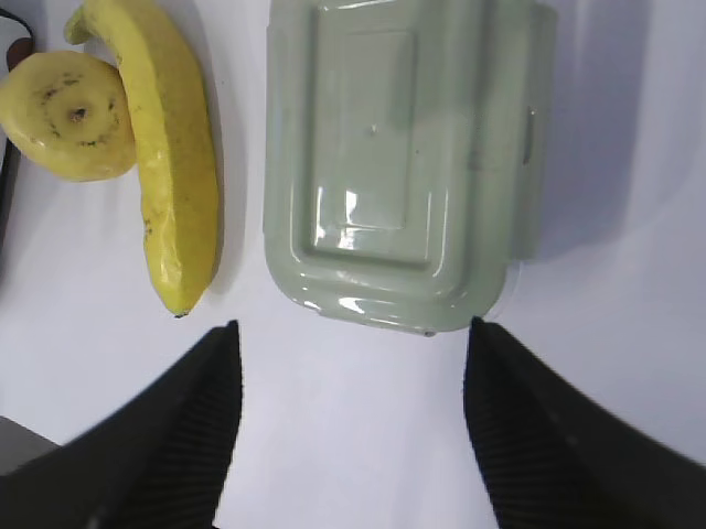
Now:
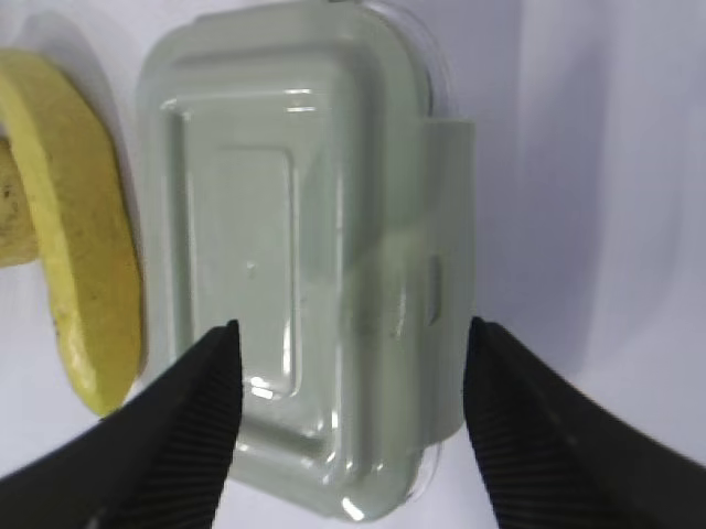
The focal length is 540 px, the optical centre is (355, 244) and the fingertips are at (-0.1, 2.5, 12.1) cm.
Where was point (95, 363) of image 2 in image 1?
[182, 257]
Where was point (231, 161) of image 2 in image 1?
[365, 43]
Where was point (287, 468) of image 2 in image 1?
[393, 290]
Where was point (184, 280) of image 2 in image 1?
[312, 147]
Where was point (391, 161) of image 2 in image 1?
[502, 35]
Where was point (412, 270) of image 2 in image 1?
[512, 118]
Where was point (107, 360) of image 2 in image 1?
[191, 258]
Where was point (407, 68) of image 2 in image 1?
out of view
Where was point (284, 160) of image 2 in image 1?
[409, 37]
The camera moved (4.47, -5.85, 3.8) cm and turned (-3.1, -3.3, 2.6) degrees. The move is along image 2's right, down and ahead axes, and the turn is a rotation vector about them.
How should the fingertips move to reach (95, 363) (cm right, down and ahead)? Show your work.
In image 1: (182, 257)
Lens distortion: small
Without the rotation = (182, 257) rotated by (3.1, 3.3, -2.6) degrees = (216, 235)
Shift in y = 235 - 363 = -128 px
Pixels from centre = 235 - 244 = -9 px
Depth = (focal length * move down - pixels from centre * move ahead) / shift = (540 * (-5.85) - (-9) * 3.8) / (-128) = (-3159 - (-34.2)) / (-128) = -3124.8 / (-128) = 24.4 cm
Right of the camera = (x - centre x) * depth / focal length = (95 - 355) * 24.4 / 540 = -11.7 cm
Down from the camera = (y - centre y) * depth / focal length = (363 - 244) * 24.4 / 540 = 5.4 cm
Offset = (right, down, depth) - fingertips = (-11.7, 5.4, 24.4) - (-0.1, 2.5, 12.1) = (-11.6, 2.9, 12.3) cm
Would the fingertips close on that exact spot? no
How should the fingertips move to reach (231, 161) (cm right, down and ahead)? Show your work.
In image 1: (365, 43)
Lens distortion: small
Without the rotation = (365, 43) rotated by (3.1, 3.3, -2.6) degrees = (387, 8)
Shift in x = 387 - 231 = 156 px
Pixels from centre = 387 - 355 = 32 px
Depth = (focal length * move right - pixels from centre * move ahead) / shift = (540 * 4.47 - 32 * 3.8) / 156 = (2413.8 - 121.6) / 156 = 2292.2 / 156 = 14.7 cm
Right of the camera = (x - centre x) * depth / focal length = (231 - 355) * 14.7 / 540 = -3.4 cm
Down from the camera = (y - centre y) * depth / focal length = (161 - 244) * 14.7 / 540 = -2.3 cm
Offset = (right, down, depth) - fingertips = (-3.4, -2.3, 14.7) - (-0.1, 2.5, 12.1) = (-3.3, -4.8, 2.6) cm
Would the fingertips close on that exact spot? no
